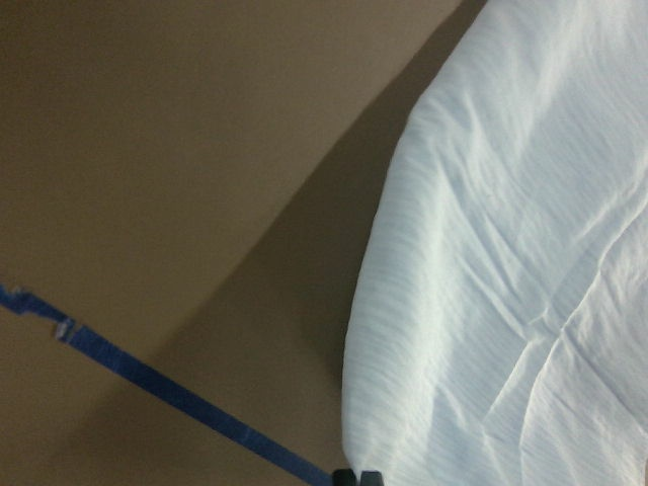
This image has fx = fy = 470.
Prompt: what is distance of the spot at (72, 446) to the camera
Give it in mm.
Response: Along the camera's viewing axis, the spot at (72, 446) is 212 mm out.

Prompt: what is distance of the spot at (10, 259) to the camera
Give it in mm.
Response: Along the camera's viewing axis, the spot at (10, 259) is 189 mm out.

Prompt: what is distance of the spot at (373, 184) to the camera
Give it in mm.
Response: Along the camera's viewing axis, the spot at (373, 184) is 241 mm out.

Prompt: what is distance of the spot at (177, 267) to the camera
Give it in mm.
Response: Along the camera's viewing axis, the spot at (177, 267) is 214 mm out.

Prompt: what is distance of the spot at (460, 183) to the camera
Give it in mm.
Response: Along the camera's viewing axis, the spot at (460, 183) is 247 mm out.

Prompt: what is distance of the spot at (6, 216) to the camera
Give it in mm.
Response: Along the camera's viewing axis, the spot at (6, 216) is 185 mm out.

